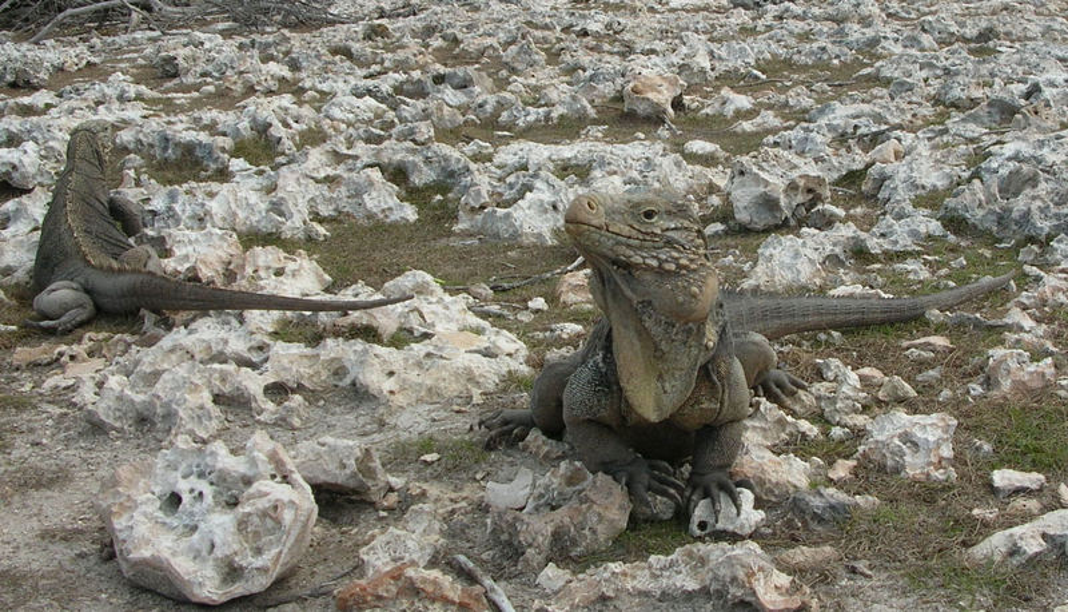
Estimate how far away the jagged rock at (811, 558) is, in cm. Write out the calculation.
Edges: (774, 558), (840, 558)
Physical size ≈ 18.3 cm
Size in pixels = 840 − 774 = 66 px
Focal length ≈ 1010 px
Depth = focal length × physical size ÷ size in pixels = 1010 × 18.3 ÷ 66 = 280.0 cm
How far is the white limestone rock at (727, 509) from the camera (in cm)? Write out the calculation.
Edges: (690, 517), (766, 516)
Physical size ≈ 22.4 cm
Size in pixels = √((766 − 690)² + (517 − 516)²) = 76 px
Depth = focal length × physical size ÷ size in pixels = 1010 × 22.4 ÷ 76 = 297.7 cm
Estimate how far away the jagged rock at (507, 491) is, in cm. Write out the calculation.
Edges: (485, 488), (533, 488)
Physical size ≈ 15.5 cm
Size in pixels = 533 − 485 = 48 px
Depth = focal length × physical size ÷ size in pixels = 1010 × 15.5 ÷ 48 = 326.1 cm
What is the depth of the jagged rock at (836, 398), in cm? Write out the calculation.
Edges: (824, 358), (856, 429)
Physical size ≈ 29.7 cm
Size in pixels = √((856 − 824)² + (429 − 358)²) = 78 px
Depth = focal length × physical size ÷ size in pixels = 1010 × 29.7 ÷ 78 = 384.6 cm
